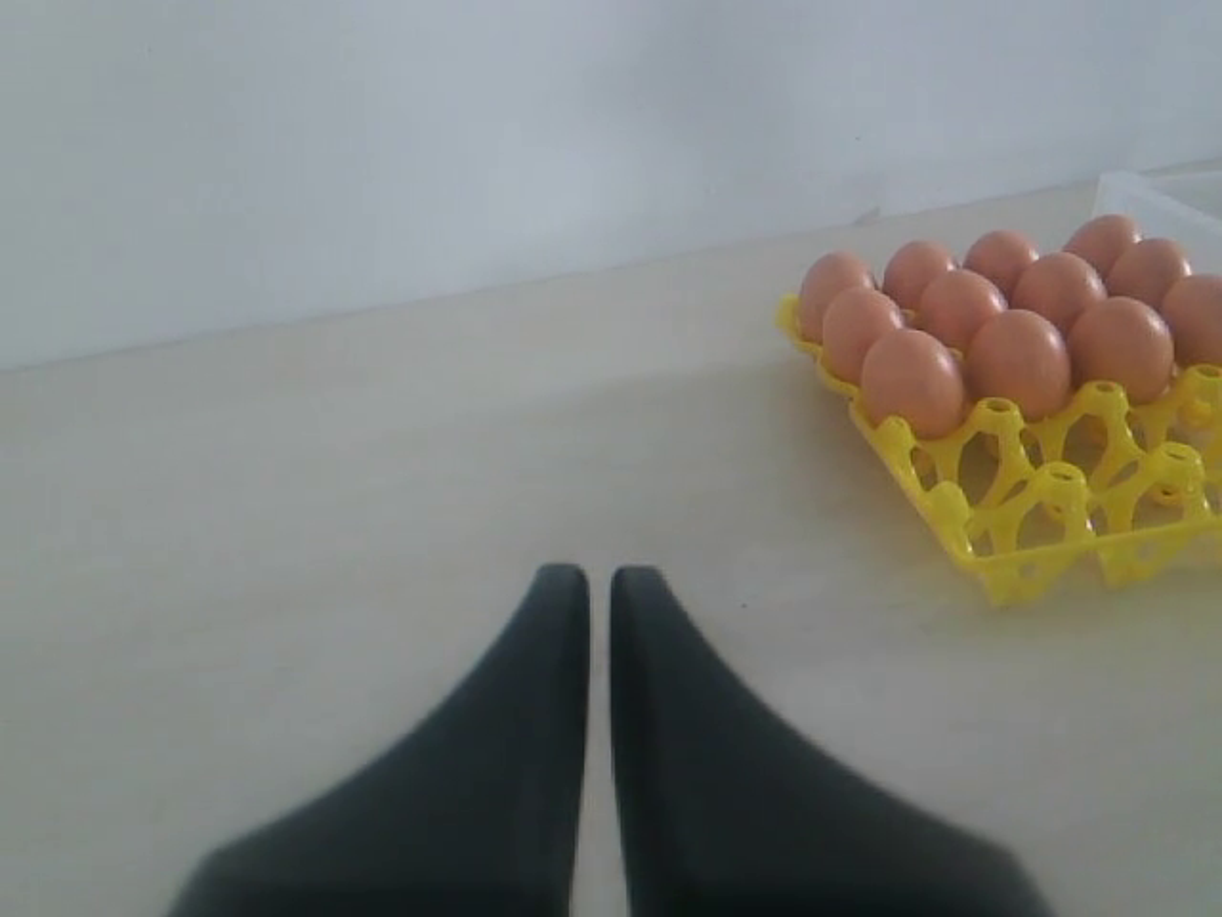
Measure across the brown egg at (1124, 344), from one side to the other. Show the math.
Real span ~ 3.1 cm
Edge pixels: (1111, 380), (1140, 302)
Apparent span = sqrt((1140 - 1111)**2 + (380 - 302)**2) = 83 px
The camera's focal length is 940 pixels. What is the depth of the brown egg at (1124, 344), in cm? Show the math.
Distance = focal length * real span / apparent span = 940 * 3.1 / 83 = 35.1 cm
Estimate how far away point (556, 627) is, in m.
0.10
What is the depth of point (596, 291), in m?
0.53
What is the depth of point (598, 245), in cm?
55.9
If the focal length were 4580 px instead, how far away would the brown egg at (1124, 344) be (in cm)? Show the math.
Distance = focal length * real span / apparent span = 4580 * 3.1 / 83 = 171.1 cm
